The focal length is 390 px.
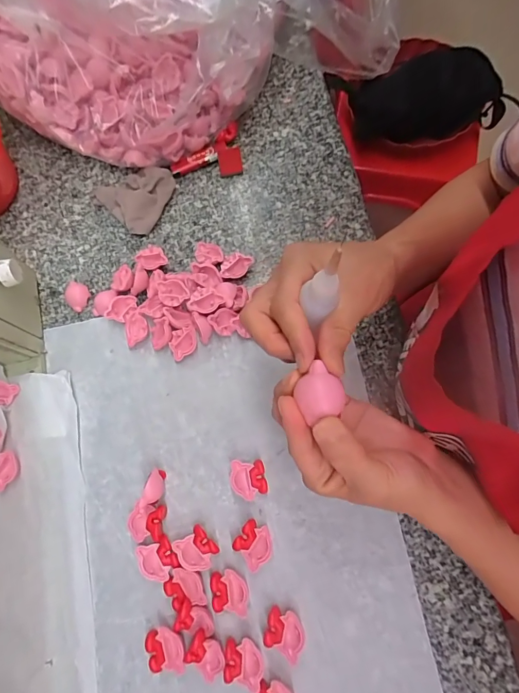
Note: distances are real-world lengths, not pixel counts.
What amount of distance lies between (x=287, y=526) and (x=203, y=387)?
6.21 inches

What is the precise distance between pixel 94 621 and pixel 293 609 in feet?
0.604

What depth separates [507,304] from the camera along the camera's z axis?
240mm

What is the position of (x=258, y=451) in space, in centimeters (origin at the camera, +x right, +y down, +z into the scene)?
(-0.2, 10.6, 38.2)

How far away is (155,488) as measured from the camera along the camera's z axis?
354mm

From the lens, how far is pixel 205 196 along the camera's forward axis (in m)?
0.469

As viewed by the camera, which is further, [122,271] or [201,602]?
[122,271]

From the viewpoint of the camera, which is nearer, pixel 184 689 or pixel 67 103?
pixel 184 689

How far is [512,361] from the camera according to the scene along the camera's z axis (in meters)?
0.235

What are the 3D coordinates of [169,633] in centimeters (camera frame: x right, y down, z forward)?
(-8.1, 25.5, 32.9)

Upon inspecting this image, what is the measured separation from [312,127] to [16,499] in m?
0.532

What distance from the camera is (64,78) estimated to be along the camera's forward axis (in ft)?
1.415

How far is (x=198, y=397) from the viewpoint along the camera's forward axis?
15.61 inches

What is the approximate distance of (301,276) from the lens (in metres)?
0.242

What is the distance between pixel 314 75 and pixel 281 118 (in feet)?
0.244

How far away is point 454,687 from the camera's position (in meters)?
0.325

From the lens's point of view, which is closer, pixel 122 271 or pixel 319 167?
pixel 122 271

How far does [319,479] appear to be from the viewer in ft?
0.818

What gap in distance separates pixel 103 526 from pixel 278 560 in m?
0.173

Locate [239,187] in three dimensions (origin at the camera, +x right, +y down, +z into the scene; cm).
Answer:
(-2.6, -19.0, 47.0)
